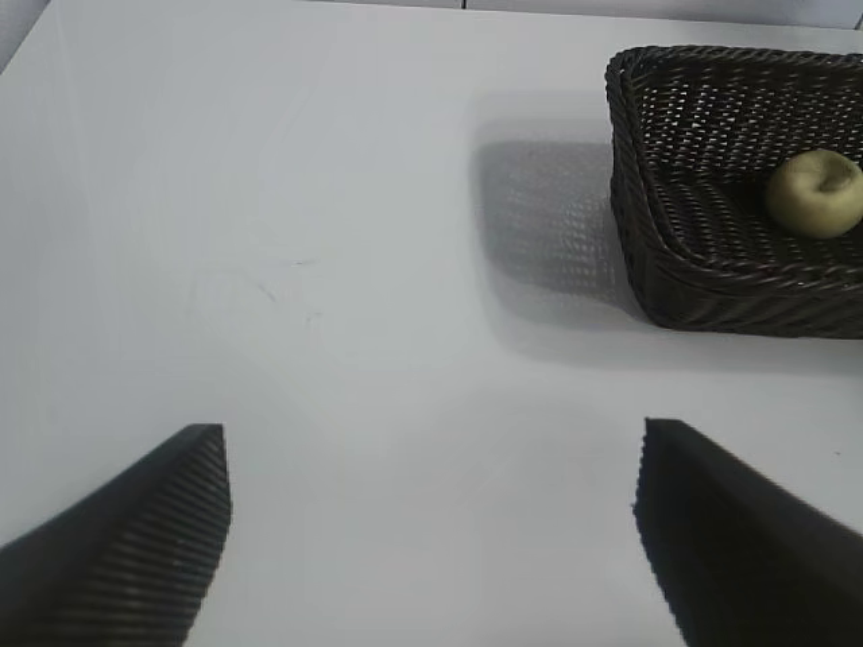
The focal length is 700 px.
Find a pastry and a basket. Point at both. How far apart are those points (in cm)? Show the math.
Pastry: pixel (815, 192), depth ~ 46.7 cm
Basket: pixel (674, 243), depth ~ 36.6 cm
Difference in the image plane ~ 13.4 cm
Depth difference = 46.7 - 36.6 = 10.1 cm
Straight-line distance = sqrt(difference in the image plane**2 + depth difference**2) = sqrt(13.4**2 + 10.1**2) = 16.8 cm
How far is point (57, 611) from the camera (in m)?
0.068
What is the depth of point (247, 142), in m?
0.494
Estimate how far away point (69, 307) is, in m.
0.398
